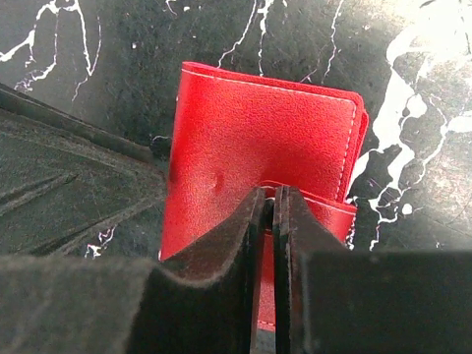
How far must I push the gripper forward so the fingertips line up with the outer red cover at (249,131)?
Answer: 0.018 m.
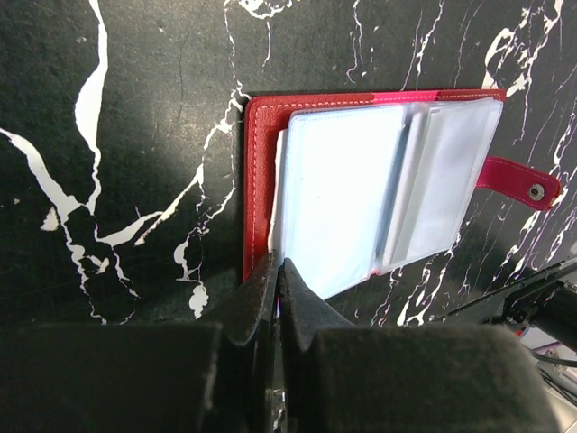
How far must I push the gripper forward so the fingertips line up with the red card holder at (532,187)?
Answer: 0.062 m.
